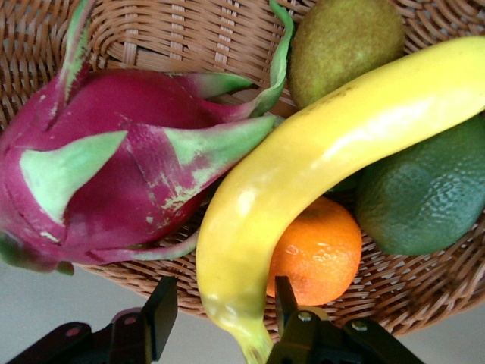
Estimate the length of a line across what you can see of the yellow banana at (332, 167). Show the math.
Physical span: about 16.5 cm
Edge pixels: (206, 314), (441, 43)
Span in the image = sqrt((441 - 206)^2 + (314 - 43)^2) = 359 px
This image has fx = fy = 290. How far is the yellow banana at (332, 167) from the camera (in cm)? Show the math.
Depth = focal length * physical span / span in the image = 290 * 16.5 / 359 = 13.3 cm
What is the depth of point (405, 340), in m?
0.254
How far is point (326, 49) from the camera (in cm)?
14.8
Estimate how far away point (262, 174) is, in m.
0.132
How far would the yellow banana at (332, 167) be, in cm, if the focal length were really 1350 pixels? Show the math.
Depth = focal length * physical span / span in the image = 1350 * 16.5 / 359 = 62.0 cm
